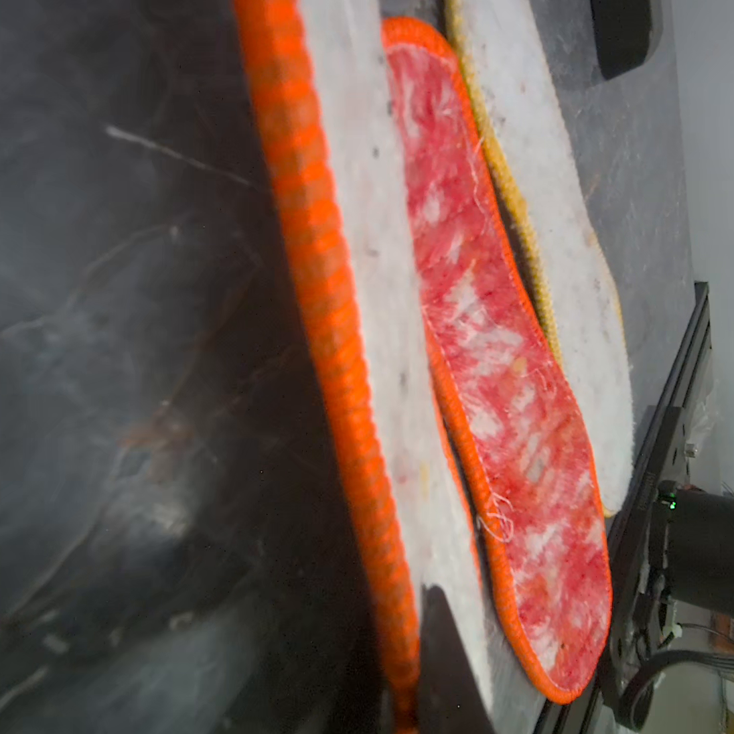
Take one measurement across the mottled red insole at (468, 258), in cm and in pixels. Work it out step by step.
Real size ≈ 23.5 cm
Endpoints: (403, 19), (586, 682)
Size in pixels = √((586 − 403)² + (682 − 19)²) = 688 px
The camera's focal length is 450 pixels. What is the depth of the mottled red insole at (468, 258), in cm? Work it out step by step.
Depth = focal length × real size ÷ size in pixels = 450 × 23.5 ÷ 688 = 15.4 cm
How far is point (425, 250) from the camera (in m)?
0.12
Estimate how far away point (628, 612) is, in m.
0.23
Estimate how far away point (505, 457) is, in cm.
14.5
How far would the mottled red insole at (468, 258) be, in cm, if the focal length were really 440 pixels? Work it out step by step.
Depth = focal length × real size ÷ size in pixels = 440 × 23.5 ÷ 688 = 15.0 cm
